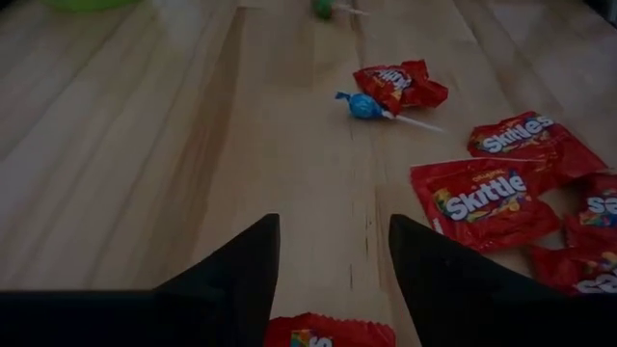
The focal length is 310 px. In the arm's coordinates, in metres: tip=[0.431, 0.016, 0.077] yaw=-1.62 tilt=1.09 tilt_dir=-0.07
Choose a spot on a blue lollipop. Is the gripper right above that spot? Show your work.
Blue lollipop: at (364, 106)
Where the gripper would land: (323, 307)
Offset right in the image ~ 0.035 m
Offset up in the image ~ 0.150 m
Image right, in the arm's axes = (cos(yaw), sin(yaw)) = (cos(-1.62), sin(-1.62)) = (-0.049, -0.999)
Image up, in the arm's axes = (-sin(yaw), cos(yaw)) = (0.999, -0.049)
Move = offset right * image right + offset up * image up = 0.035 * (-0.049, -0.999) + 0.150 * (0.999, -0.049) = (0.148, -0.042) m
Goal = tip + move = (0.431, 0.016) + (0.148, -0.042) = (0.579, -0.026) m
Distance to move = sqrt(0.148**2 + (-0.042)**2) = 0.154 m
Lined up (within 0.02 m)? 0.154 >= 0.02, so no
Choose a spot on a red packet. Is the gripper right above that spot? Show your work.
Red packet: at (323, 331)
Where the gripper would land: (323, 307)
Offset right in the image ~ -0.001 m
Offset up in the image ~ -0.014 m
Image right, in the arm's axes = (cos(yaw), sin(yaw)) = (cos(-1.62), sin(-1.62)) = (-0.049, -0.999)
Image up, in the arm's axes = (-sin(yaw), cos(yaw)) = (0.999, -0.049)
Move = offset right * image right + offset up * image up = -0.001 * (-0.049, -0.999) + (-0.014) * (0.999, -0.049) = (-0.014, 0.002) m
Goal = tip + move = (0.431, 0.016) + (-0.014, 0.002) = (0.417, 0.018) m
Distance to move = sqrt((-0.014)**2 + 0.002**2) = 0.014 m
Lined up (within 0.02 m)? 0.014 < 0.02, so yes
